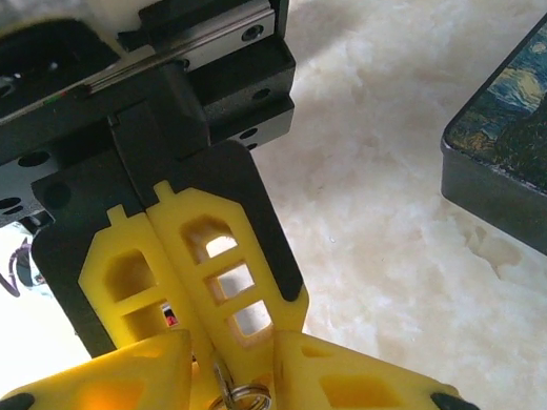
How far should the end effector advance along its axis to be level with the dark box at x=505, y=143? Looks like 19.4 centimeters.
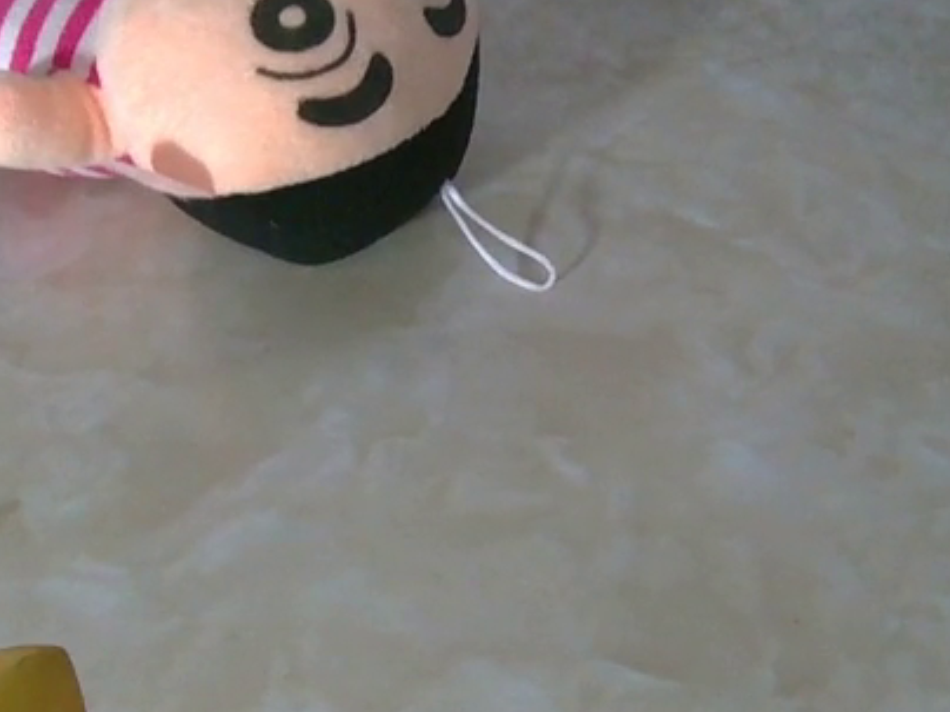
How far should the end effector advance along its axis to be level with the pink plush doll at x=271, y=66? Looks like 17.4 centimeters.
